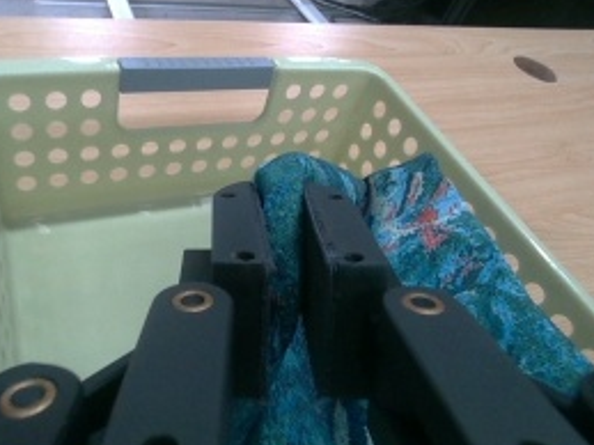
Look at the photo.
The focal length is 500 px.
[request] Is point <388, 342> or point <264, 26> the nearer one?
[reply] In the comparison between point <388, 342> and point <264, 26>, the closer to the camera is point <388, 342>.
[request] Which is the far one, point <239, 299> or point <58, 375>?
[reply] Of point <239, 299> and point <58, 375>, the more distant from the viewpoint is point <239, 299>.
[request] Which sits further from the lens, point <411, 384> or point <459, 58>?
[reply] Of point <459, 58> and point <411, 384>, the camera is farther from point <459, 58>.
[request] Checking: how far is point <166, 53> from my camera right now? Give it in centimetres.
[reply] Measured from the camera, point <166, 53> is 37.5 cm away.
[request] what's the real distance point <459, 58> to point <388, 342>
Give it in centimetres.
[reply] As the crow flies, point <459, 58> to point <388, 342> is 51.9 cm.
